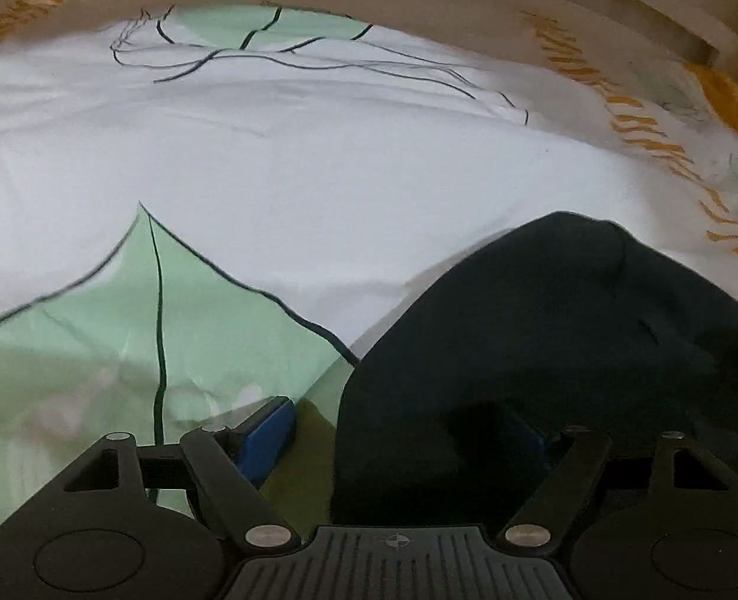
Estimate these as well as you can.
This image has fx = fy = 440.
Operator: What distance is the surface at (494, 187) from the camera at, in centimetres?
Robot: Close to 21.5 centimetres.
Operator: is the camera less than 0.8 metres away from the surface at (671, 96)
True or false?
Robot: True.
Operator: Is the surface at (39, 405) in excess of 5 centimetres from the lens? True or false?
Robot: True.
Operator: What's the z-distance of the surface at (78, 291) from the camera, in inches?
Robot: 5.8 inches.
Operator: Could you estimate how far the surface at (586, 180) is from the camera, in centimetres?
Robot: About 23.6 centimetres from the camera.
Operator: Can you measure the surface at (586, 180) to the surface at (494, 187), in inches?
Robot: It's about 2.8 inches.
